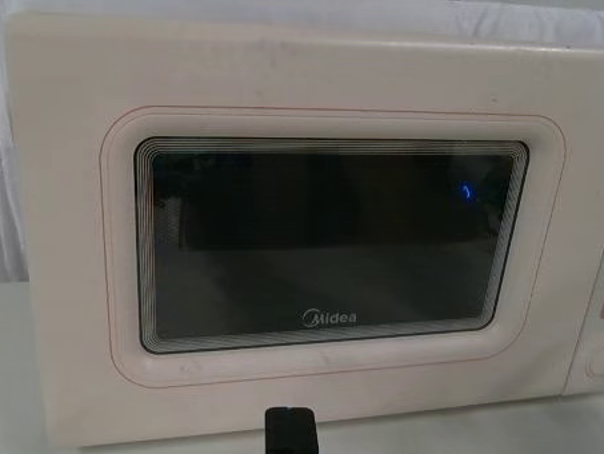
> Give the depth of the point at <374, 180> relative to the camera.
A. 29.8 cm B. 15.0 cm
A
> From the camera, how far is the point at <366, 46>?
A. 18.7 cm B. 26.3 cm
B
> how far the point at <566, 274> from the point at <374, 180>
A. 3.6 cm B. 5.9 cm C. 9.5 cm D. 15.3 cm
D
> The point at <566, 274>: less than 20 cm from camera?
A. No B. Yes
A
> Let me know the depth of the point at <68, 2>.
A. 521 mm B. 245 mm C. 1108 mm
A
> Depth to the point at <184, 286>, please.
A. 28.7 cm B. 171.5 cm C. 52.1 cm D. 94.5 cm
A
